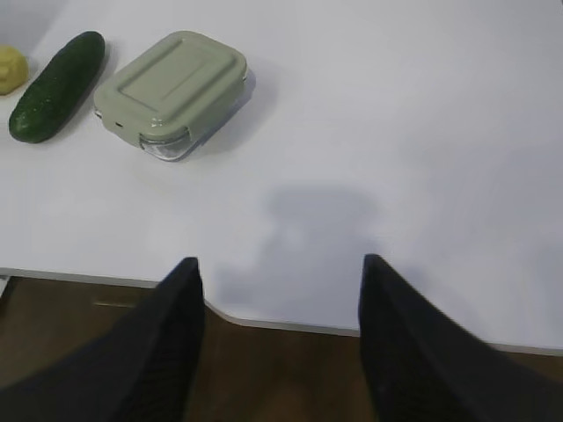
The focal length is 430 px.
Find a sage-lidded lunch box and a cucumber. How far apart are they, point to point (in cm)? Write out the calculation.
Sage-lidded lunch box: at (172, 96), depth ≈ 38.5 cm
Cucumber: at (46, 105), depth ≈ 41.4 cm
Gap across the image ≈ 12.7 cm
Depth gap = 41.4 − 38.5 = 2.9 cm
Straight-line distance = √(gap across the image² + depth gap²) = √(12.7² + 2.9²) = 13.0 cm
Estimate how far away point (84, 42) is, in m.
0.467
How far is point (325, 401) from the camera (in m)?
0.330
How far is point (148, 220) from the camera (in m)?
0.382
